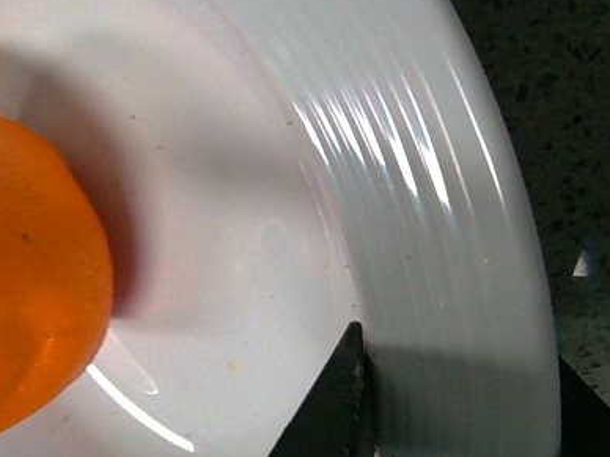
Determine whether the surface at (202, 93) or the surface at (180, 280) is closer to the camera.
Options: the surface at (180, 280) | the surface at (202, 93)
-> the surface at (202, 93)
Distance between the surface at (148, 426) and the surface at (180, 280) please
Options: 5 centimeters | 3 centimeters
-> 5 centimeters
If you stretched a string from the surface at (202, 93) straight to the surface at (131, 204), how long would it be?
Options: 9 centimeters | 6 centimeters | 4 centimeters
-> 4 centimeters
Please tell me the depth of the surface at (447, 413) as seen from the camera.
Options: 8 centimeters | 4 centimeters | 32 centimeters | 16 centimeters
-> 8 centimeters
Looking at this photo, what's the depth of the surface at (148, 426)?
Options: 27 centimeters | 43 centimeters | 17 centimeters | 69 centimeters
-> 17 centimeters
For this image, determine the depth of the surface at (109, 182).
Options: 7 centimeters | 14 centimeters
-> 14 centimeters
